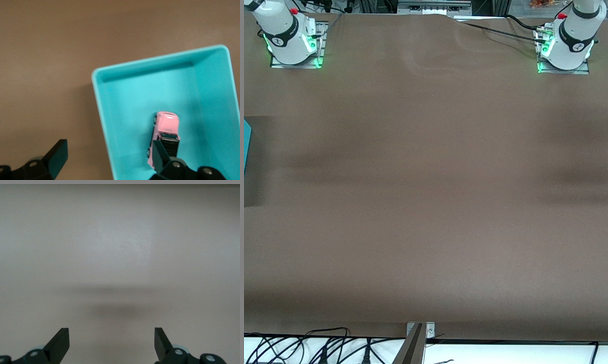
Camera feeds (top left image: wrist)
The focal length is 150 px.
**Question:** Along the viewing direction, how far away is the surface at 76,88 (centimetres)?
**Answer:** 34.6 centimetres

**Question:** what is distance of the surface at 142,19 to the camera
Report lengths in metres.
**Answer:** 0.348 metres

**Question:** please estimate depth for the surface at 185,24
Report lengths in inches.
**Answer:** 13.9 inches

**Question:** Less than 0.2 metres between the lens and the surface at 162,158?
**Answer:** yes

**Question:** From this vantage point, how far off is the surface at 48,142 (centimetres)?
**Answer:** 34.6 centimetres

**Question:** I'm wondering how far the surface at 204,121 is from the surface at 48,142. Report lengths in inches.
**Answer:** 14.6 inches

